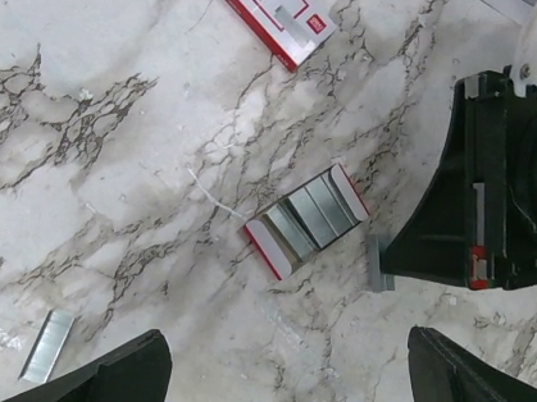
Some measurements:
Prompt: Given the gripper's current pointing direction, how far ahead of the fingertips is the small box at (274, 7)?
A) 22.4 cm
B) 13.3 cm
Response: A) 22.4 cm

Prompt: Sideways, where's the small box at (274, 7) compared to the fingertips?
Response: 1.3 cm to the left

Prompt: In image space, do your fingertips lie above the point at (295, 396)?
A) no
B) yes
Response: B) yes

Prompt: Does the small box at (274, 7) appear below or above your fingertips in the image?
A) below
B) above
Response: B) above

